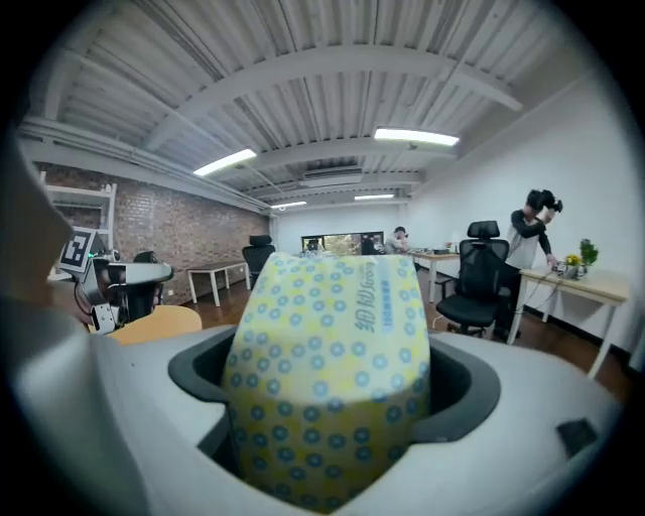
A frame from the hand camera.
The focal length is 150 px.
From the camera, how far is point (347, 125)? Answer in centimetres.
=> 196.5 cm
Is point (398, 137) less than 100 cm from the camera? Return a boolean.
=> false
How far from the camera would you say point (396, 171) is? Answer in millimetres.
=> 3673 mm
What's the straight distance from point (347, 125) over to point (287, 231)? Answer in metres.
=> 4.423 m
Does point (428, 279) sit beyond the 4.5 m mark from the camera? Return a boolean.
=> false
